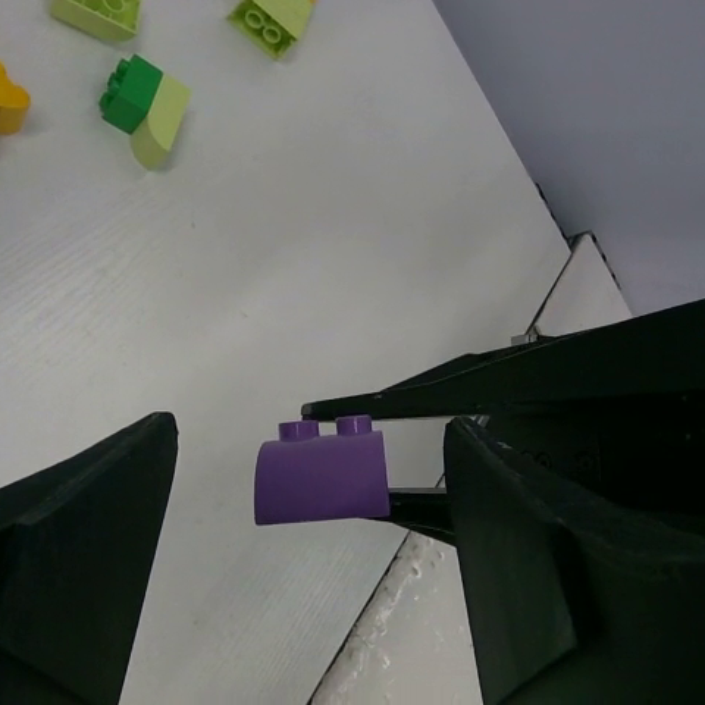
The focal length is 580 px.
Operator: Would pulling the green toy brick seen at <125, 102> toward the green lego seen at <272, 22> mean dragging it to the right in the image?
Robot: yes
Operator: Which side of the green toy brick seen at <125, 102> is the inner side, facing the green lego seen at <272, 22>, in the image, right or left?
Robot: right
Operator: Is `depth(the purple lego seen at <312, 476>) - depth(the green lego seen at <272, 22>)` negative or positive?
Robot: negative
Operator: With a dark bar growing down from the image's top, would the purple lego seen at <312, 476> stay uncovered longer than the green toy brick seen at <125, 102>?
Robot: yes
